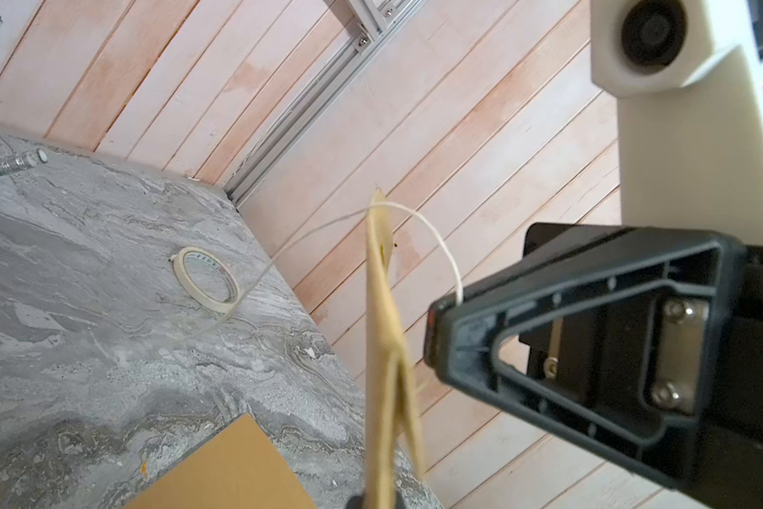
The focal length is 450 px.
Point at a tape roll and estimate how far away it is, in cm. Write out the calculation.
Location: (192, 253)
Opposite edges: (179, 251), (232, 304)
Size in the image = sqrt((232 - 179)^2 + (304 - 251)^2) = 75 px
Actual size: about 8.6 cm
Distance from the camera = focal length * actual size / size in the image = 450 * 8.6 / 75 = 51.6 cm
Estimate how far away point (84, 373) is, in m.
0.341
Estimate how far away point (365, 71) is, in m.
0.784
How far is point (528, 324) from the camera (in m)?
0.112
